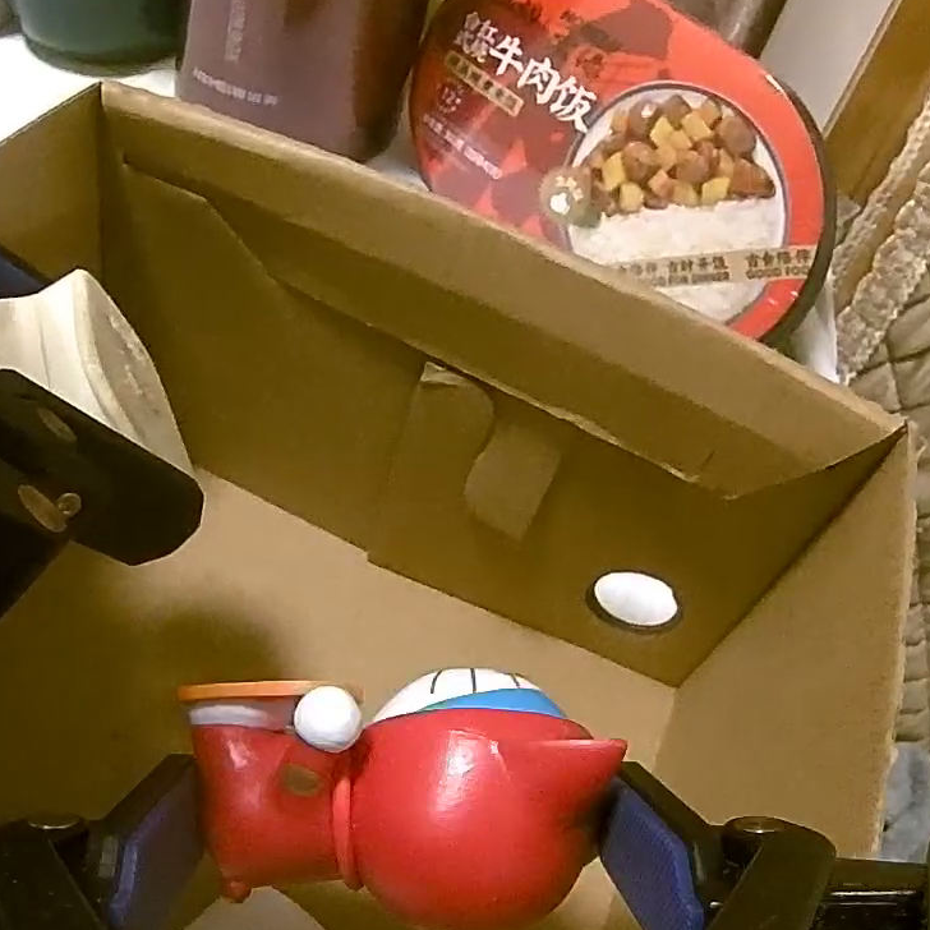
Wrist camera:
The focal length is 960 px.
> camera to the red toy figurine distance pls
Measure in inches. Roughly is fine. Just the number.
5
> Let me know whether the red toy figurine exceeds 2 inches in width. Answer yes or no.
no
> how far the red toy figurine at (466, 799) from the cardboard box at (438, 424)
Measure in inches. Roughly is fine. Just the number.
5
